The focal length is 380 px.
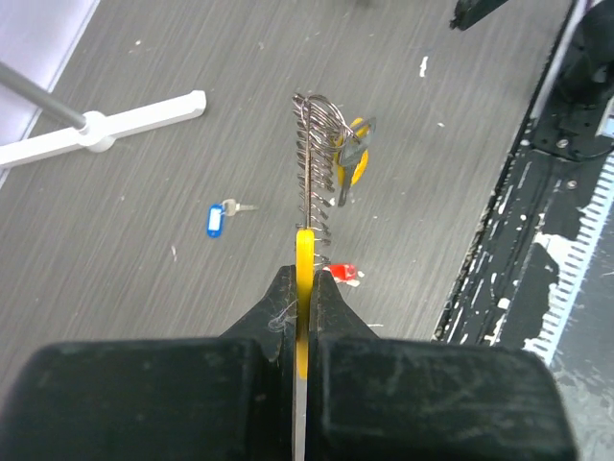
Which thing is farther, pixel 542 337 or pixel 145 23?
pixel 145 23

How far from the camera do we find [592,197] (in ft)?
1.556

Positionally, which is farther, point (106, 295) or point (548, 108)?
point (106, 295)

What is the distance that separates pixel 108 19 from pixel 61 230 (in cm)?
36.1

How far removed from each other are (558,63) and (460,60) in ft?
0.418

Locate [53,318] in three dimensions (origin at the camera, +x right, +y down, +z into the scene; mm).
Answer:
(-382, 129, 558)

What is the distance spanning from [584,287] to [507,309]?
0.319 feet

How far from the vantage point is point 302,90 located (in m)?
0.556

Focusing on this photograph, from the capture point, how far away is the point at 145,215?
56.1 centimetres

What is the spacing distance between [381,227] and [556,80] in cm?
30.5

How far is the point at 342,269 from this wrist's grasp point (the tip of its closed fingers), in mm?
358

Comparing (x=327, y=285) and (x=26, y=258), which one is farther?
(x=26, y=258)

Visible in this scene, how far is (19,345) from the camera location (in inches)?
22.03

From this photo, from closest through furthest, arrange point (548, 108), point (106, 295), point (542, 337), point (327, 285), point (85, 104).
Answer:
point (327, 285), point (542, 337), point (548, 108), point (106, 295), point (85, 104)

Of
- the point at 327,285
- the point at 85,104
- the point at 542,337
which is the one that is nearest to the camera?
the point at 327,285

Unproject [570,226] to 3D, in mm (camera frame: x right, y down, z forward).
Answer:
(335, -8, 473)

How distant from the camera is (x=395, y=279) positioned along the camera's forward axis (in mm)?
497

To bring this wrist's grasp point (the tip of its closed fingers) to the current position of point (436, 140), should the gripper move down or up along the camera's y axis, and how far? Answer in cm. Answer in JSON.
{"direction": "up", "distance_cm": 14.3}

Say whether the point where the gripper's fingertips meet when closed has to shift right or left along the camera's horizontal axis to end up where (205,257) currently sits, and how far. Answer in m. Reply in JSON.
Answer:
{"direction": "left", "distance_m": 0.143}

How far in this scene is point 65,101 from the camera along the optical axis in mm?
613

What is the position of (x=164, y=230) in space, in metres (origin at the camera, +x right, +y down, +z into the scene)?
(-0.211, -0.003, 0.553)

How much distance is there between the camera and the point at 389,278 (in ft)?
1.634

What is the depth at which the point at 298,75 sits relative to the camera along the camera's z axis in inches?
22.05

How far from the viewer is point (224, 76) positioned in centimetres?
57.7

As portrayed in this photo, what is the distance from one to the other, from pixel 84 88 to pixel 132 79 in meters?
0.086

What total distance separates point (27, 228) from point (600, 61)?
0.797 meters

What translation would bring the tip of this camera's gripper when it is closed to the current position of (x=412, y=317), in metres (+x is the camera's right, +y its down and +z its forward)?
(0.138, 0.094, 0.337)
